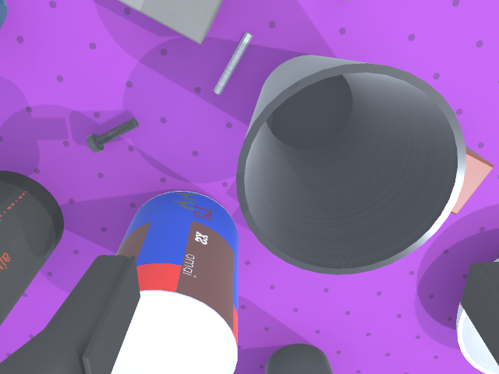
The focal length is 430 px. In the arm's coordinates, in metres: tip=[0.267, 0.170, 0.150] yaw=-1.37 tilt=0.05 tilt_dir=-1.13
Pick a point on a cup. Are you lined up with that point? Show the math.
Cup: at (348, 164)
Going straight down, the gripper lands at: (264, 104)
Error right in the picture ~ 0.045 m
Error up in the picture ~ -0.024 m
Picture right, in the arm's axes = (cos(yaw), sin(yaw)) = (cos(-1.37), sin(-1.37)) = (0.199, -0.980)
Picture up, in the arm's axes = (-sin(yaw), cos(yaw)) = (0.980, 0.199)
Move = error right * picture right + error up * picture up = 0.045 * (0.199, -0.980) + (-0.024) * (0.980, 0.199) = (-0.015, -0.049) m
New position = tip + move = (0.267, 0.170) + (-0.015, -0.049) = (0.252, 0.121) m
Length of the move = sqrt((-0.015)**2 + (-0.049)**2) = 0.051 m
Lined up (within 0.02 m)? 0.051 >= 0.02, so no
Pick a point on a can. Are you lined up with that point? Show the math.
Can: at (182, 287)
Going straight down, the gripper lands at: (264, 104)
Error right in the picture ~ -0.040 m
Error up in the picture ~ -0.058 m
Picture right, in the arm's axes = (cos(yaw), sin(yaw)) = (cos(-1.37), sin(-1.37)) = (0.199, -0.980)
Picture up, in the arm's axes = (-sin(yaw), cos(yaw)) = (0.980, 0.199)
Move = error right * picture right + error up * picture up = -0.040 * (0.199, -0.980) + (-0.058) * (0.980, 0.199) = (-0.065, 0.028) m
New position = tip + move = (0.267, 0.170) + (-0.065, 0.028) = (0.202, 0.198) m
Length of the move = sqrt((-0.065)**2 + 0.028**2) = 0.071 m
Lined up (within 0.02 m)? 0.071 >= 0.02, so no
